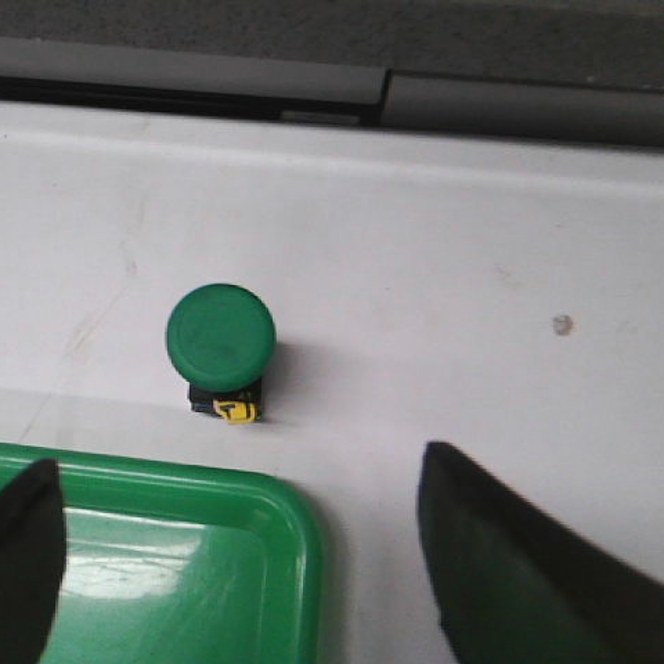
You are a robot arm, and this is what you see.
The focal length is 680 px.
fingertips to the green button ... 0.119 m
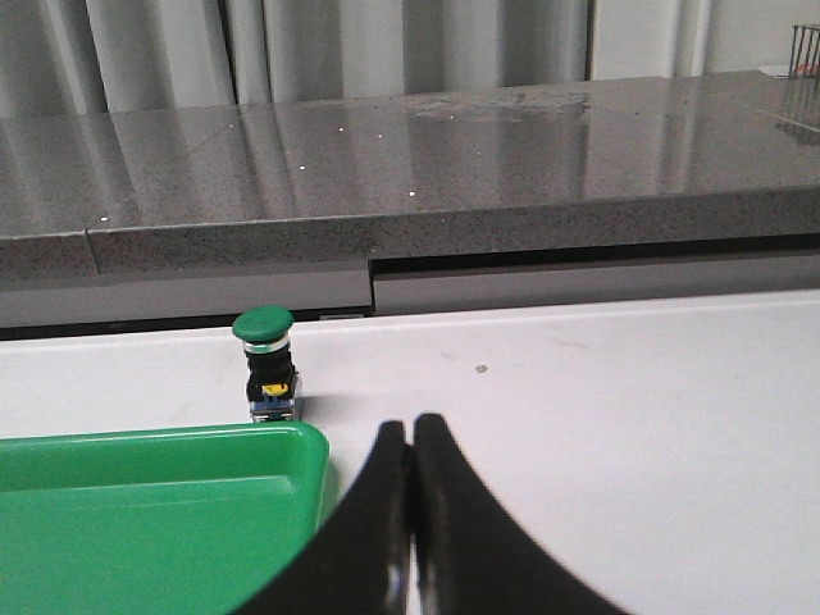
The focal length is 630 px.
fingertips to the green button ... 0.297 m
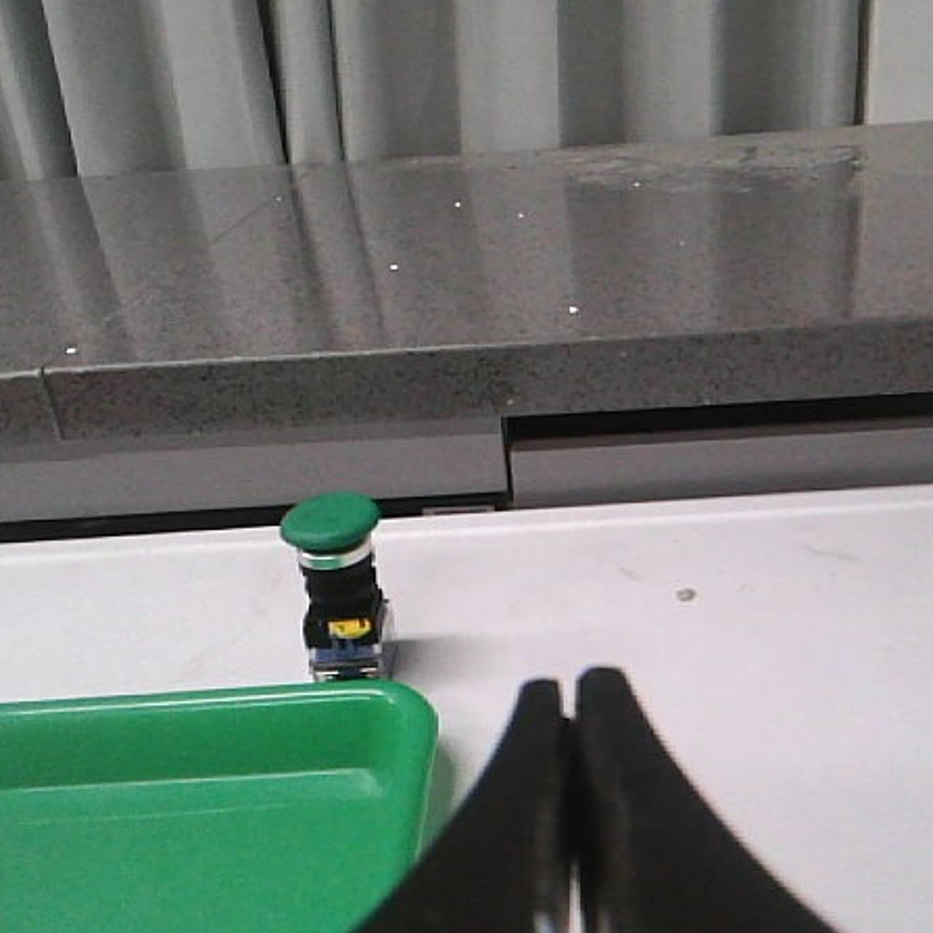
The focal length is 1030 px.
fingertips to the green button ... 0.296 m
